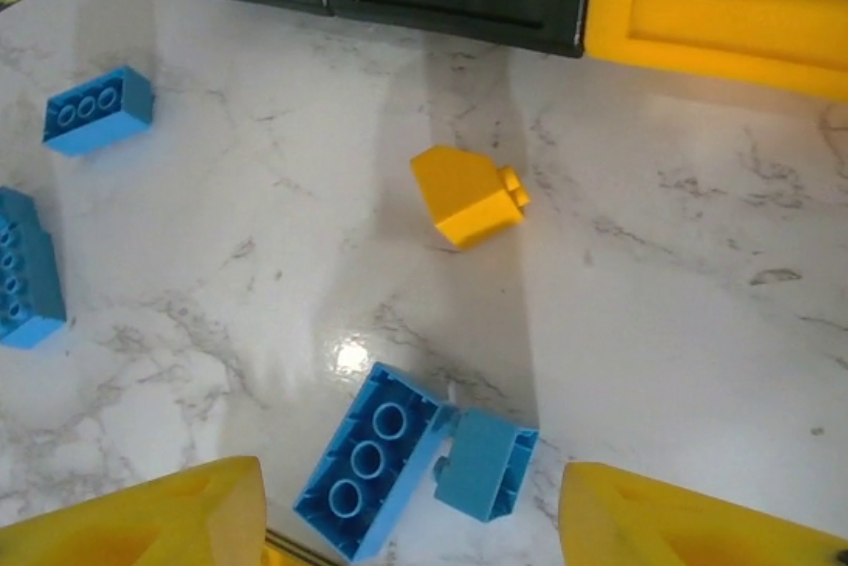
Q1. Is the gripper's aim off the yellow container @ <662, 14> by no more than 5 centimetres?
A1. No

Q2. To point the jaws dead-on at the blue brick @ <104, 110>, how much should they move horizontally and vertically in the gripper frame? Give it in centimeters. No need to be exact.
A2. Left: 18 centimetres / up: 0 centimetres

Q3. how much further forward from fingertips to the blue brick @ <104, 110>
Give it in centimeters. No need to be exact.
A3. 28 centimetres

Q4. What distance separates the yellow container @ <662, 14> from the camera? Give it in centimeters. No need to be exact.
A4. 20 centimetres

